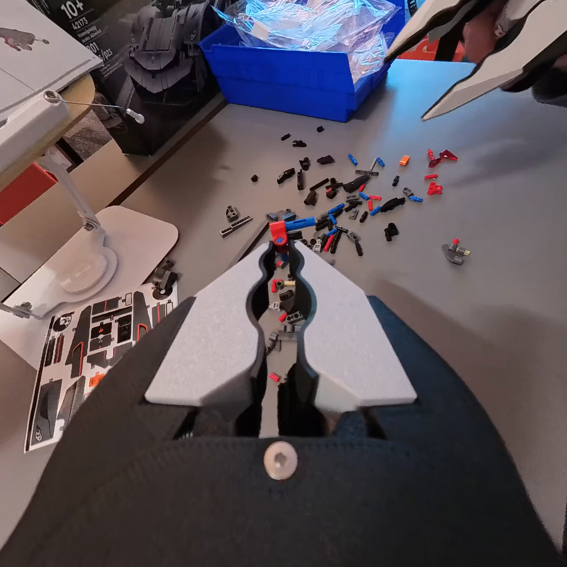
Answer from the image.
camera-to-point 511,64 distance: 0.183 meters
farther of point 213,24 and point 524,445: point 213,24
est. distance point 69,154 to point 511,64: 2.162 meters
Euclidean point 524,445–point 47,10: 0.655 meters
